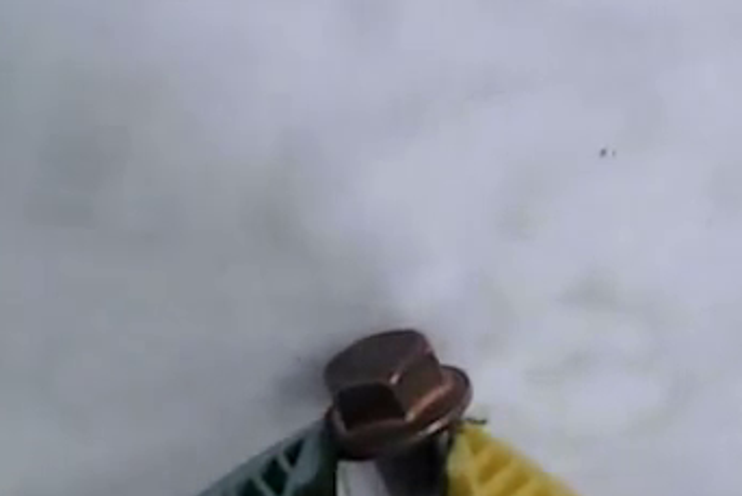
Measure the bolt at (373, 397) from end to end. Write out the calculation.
Real span ≈ 1.6 cm
Edge pixels: (327, 418), (449, 366)
Apparent span = √((449 − 327)² + (418 − 366)²) = 133 px
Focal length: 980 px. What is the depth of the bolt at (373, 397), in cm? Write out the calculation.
Depth = focal length × real span ÷ apparent span = 980 × 1.6 ÷ 133 = 11.8 cm
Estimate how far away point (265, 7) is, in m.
0.11
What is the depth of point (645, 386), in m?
0.13
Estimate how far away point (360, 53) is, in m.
0.11
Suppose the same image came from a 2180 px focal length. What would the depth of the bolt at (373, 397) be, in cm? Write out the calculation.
Depth = focal length × real span ÷ apparent span = 2180 × 1.6 ÷ 133 = 26.2 cm
